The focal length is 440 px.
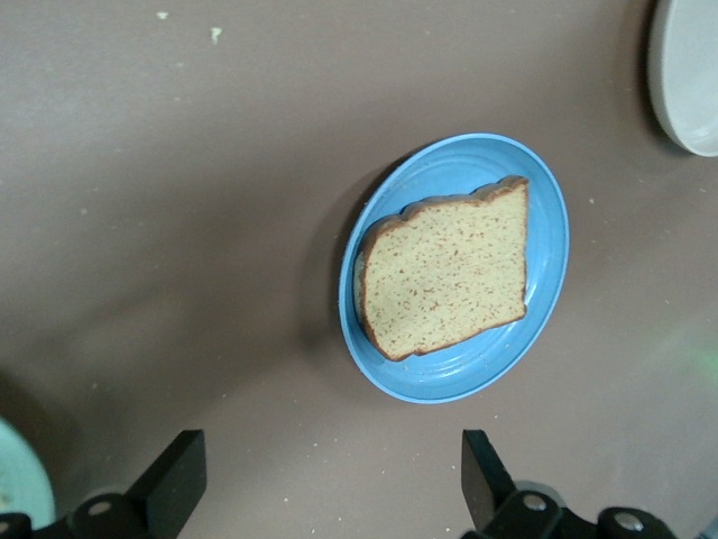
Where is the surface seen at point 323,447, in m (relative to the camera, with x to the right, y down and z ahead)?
(-0.029, 0.130, 0.327)

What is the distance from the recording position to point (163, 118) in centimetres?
22.1

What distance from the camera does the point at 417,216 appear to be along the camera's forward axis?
0.920 feet

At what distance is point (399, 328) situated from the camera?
29.6 cm

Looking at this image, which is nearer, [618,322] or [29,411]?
[29,411]

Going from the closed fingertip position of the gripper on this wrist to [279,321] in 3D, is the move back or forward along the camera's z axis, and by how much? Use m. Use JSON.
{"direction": "forward", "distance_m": 0.117}

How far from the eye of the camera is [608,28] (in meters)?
0.33

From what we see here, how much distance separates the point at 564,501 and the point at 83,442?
0.50m

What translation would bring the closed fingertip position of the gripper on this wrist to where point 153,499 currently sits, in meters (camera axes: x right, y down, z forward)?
(-0.045, -0.003, -0.051)

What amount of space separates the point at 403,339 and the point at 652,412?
1.416 feet

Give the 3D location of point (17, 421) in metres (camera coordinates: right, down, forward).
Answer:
(-0.183, 0.078, 0.229)

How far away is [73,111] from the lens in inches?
8.05

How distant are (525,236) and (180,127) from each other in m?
0.24

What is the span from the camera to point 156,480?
0.12m

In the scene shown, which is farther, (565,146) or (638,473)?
(638,473)

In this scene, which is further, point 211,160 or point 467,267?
point 467,267

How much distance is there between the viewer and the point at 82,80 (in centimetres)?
20.3

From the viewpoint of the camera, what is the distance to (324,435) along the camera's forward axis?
1.063ft

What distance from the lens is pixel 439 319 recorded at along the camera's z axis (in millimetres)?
308

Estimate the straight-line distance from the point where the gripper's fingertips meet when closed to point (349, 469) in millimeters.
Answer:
203

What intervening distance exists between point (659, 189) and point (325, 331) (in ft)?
1.17

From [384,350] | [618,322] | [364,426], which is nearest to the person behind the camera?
[384,350]

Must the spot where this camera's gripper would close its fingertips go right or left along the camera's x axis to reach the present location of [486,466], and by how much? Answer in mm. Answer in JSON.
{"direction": "right", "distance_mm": 46}

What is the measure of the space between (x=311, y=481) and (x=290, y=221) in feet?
0.66

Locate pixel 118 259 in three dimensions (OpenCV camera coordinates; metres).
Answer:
(-0.130, -0.008, 0.230)

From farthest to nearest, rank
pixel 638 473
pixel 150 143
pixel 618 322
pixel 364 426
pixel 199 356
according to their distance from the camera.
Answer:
pixel 638 473 → pixel 618 322 → pixel 364 426 → pixel 199 356 → pixel 150 143

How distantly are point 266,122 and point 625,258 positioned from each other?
367 millimetres
